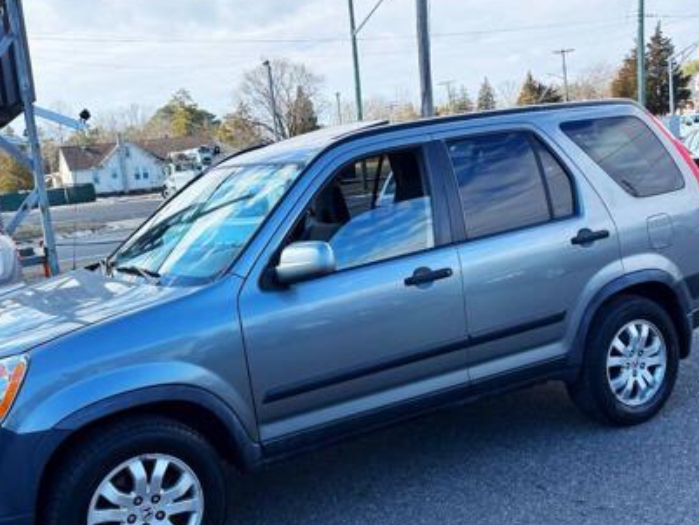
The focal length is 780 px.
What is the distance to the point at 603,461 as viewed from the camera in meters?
4.17

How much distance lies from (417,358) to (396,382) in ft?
0.51

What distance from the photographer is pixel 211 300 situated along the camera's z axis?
10.7ft

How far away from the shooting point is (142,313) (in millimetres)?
3156

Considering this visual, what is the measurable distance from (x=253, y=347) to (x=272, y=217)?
62 centimetres

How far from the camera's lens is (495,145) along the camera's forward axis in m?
4.26

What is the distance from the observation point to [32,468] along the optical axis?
2.86 meters

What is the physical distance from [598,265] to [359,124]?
151 centimetres

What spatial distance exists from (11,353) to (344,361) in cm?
142

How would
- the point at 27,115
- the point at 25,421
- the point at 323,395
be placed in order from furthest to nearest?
the point at 27,115
the point at 323,395
the point at 25,421

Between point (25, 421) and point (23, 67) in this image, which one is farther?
point (23, 67)

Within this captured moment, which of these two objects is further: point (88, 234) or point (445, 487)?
point (88, 234)

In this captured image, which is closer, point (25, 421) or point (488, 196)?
point (25, 421)

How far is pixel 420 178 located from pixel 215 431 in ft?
5.36

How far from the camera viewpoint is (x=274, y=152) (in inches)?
168

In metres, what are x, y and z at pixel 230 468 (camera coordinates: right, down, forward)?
(-0.68, 1.18, 4.42)

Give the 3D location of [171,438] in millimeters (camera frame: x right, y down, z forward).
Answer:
(-716, 709, 3097)

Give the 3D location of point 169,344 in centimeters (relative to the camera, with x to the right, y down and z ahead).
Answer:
(-73, 33, 313)

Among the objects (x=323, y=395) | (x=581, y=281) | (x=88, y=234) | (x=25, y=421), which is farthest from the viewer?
(x=88, y=234)

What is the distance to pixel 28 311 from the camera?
3.47m

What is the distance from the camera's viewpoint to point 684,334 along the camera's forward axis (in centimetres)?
475

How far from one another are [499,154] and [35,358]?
102 inches

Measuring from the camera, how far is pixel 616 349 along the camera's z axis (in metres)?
4.50
